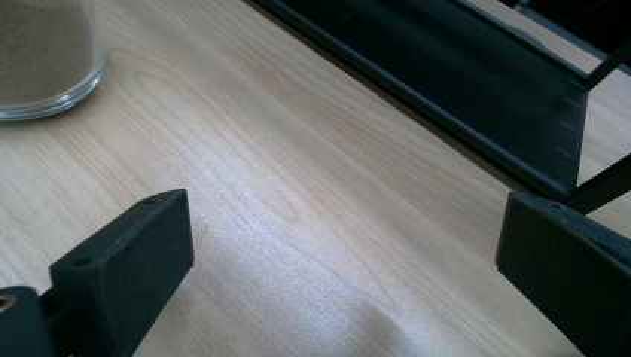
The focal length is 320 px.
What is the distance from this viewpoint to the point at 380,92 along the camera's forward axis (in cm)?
20.1

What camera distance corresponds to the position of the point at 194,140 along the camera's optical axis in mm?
137

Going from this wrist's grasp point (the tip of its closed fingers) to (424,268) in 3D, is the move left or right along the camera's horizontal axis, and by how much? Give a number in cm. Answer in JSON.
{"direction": "right", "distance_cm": 3.6}

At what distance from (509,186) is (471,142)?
1.32 inches

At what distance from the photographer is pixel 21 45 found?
9.8 centimetres

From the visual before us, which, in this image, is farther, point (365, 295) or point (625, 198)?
point (625, 198)

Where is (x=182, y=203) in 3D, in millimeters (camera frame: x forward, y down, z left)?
(83, 6, 34)

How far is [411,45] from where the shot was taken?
23.3cm

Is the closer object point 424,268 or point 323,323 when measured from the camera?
point 323,323

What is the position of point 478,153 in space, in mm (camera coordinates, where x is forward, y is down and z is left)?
(190, -14, -96)

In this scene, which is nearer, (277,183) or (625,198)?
(277,183)

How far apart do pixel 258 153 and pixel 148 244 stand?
0.260 feet

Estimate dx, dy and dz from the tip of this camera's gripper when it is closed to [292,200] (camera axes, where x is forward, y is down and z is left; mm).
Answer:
(20, 2, 18)

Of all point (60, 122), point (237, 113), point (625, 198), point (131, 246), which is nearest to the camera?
point (131, 246)

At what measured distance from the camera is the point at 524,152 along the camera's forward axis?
0.603 feet

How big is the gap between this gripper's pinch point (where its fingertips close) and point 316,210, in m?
0.023

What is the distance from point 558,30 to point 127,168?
1898mm

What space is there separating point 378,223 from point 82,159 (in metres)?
0.117

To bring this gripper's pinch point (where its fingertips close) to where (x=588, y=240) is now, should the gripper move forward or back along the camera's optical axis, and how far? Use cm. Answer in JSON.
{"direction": "back", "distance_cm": 4.8}

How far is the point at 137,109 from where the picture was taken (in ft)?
0.454

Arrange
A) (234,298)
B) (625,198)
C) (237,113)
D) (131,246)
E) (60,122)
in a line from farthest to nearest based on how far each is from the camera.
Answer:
(625,198) > (237,113) > (60,122) > (234,298) > (131,246)

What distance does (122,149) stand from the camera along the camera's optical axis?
124mm

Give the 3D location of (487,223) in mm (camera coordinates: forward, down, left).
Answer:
(158, 22, -84)

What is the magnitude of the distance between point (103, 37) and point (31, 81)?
0.217ft

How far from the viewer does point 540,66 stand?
0.282 m

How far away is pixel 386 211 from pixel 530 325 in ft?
0.237

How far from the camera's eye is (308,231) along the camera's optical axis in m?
0.126
